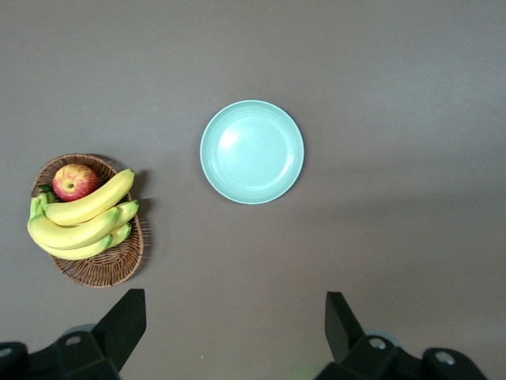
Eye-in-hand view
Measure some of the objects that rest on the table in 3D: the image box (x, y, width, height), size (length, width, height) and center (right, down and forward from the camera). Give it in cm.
turquoise plate: [200, 100, 104, 104]; [19.4, 19.4, 2.0]; [-0.2, -7.2, 60.3] cm

